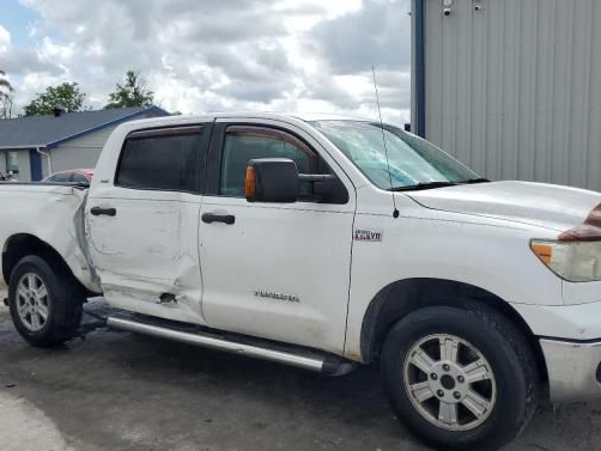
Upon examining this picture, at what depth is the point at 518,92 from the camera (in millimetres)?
12314

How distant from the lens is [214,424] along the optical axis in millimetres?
4007

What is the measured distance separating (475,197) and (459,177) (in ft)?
2.92

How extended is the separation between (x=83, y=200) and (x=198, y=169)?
130cm

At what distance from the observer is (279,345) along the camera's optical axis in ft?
13.5

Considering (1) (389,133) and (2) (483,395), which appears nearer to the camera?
(2) (483,395)

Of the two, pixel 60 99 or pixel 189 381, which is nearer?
pixel 189 381

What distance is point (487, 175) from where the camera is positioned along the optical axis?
1277 centimetres

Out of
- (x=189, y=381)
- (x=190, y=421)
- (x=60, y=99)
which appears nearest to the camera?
(x=190, y=421)

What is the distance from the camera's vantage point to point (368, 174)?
150 inches

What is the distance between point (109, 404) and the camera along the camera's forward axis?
4408 millimetres

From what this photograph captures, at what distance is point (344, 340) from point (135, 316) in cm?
192

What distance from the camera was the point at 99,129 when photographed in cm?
3969

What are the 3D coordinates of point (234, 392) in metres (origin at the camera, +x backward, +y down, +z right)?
(-4.51, 1.16, -0.46)

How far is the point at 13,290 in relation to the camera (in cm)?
581

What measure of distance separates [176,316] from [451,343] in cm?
207

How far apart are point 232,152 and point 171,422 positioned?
5.83 feet

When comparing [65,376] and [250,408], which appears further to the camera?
[65,376]

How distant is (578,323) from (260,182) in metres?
1.79

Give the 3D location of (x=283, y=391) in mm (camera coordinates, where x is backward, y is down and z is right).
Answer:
(-4484, 1147, -119)

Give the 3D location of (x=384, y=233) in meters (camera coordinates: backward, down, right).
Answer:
(-3.55, 0.05, 0.46)

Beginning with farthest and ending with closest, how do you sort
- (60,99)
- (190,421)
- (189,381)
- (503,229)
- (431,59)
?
(60,99) → (431,59) → (189,381) → (190,421) → (503,229)

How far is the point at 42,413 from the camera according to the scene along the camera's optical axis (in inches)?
170
